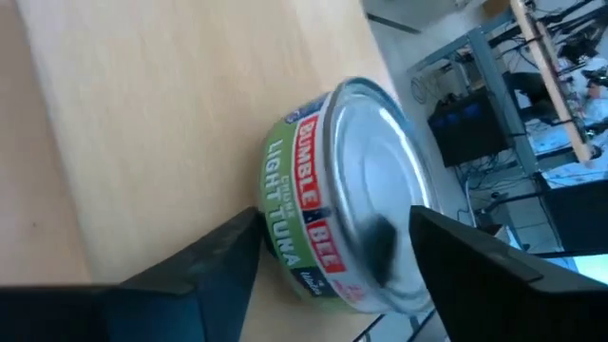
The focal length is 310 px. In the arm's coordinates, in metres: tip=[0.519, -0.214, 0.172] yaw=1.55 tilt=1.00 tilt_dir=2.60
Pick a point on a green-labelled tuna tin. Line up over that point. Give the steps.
Green-labelled tuna tin: at (332, 191)
Spot straight below the gripper: (336, 224)
Offset right in the picture ≈ -0.019 m
Offset up in the picture ≈ 0.001 m
Picture right, in the arm's axes = (cos(yaw), sin(yaw)) = (cos(1.55), sin(1.55)) = (0.021, 1.000)
Picture up, in the arm's axes = (-sin(yaw), cos(yaw)) = (-1.000, 0.021)
Move = offset right · picture right + offset up · picture up = -0.019 · (0.021, 1.000) + 0.001 · (-1.000, 0.021) = (-0.001, -0.019) m
Target = tip + move = (0.519, -0.214) + (-0.001, -0.019) = (0.518, -0.233) m
Length of the move = √((-0.001)² + (-0.019)²) = 0.019 m
Lined up already (within 0.02 m)? 0.019 < 0.02, so yes
